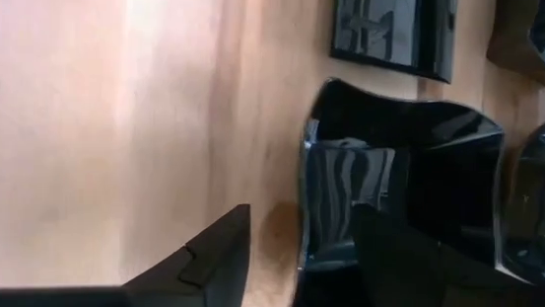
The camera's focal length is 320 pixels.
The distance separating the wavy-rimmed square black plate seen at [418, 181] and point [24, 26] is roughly 16.0 cm.
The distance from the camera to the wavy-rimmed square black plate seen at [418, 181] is 13.7 cm.
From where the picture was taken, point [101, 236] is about 11.3 cm away.
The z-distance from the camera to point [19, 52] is 10.8 cm.
